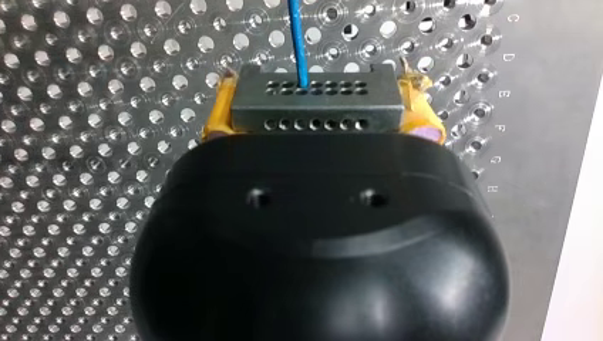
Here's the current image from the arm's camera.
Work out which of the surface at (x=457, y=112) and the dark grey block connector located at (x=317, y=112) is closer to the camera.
The dark grey block connector located at (x=317, y=112)
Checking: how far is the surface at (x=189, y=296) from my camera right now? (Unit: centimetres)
Around 7.2 cm
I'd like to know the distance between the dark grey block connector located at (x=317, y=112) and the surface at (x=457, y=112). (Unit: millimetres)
Around 157 mm
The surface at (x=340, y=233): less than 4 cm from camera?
No
